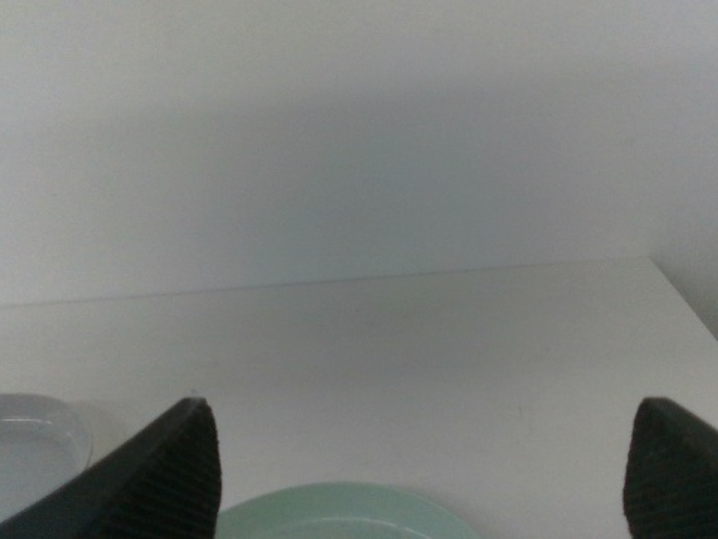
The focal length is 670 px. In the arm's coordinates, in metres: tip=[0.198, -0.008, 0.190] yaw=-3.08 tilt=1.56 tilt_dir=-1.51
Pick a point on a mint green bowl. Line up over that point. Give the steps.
Mint green bowl: pixel (329, 509)
Spot straight below the gripper: below the picture
Offset right in the picture ≈ -0.055 m
Offset up in the picture ≈ 0.190 m
Picture right, in the arm's axes = (cos(yaw), sin(yaw)) = (cos(-3.08), sin(-3.08)) = (-0.998, -0.062)
Picture up, in the arm's axes = (-sin(yaw), cos(yaw)) = (0.062, -0.998)
Move = offset right × picture right + offset up × picture up = -0.055 × (-0.998, -0.062) + 0.190 × (0.062, -0.998) = (0.067, -0.186) m
Goal = tip + move = (0.198, -0.008) + (0.067, -0.186) = (0.265, -0.194) m
Distance to move = √(0.067² + (-0.186)²) = 0.198 m
Lined up before the move (within 0.02 m)? 0.198 ≥ 0.02, so no
